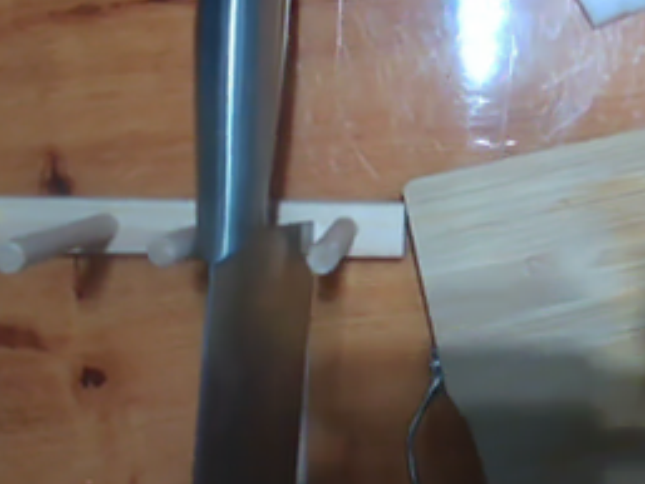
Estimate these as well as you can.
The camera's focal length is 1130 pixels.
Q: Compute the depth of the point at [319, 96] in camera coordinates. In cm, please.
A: 42.2
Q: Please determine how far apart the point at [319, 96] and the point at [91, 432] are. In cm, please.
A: 15.4
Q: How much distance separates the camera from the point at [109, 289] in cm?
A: 43.7
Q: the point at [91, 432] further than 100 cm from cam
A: no
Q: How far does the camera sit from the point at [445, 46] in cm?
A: 41.4
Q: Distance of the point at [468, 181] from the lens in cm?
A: 40.1
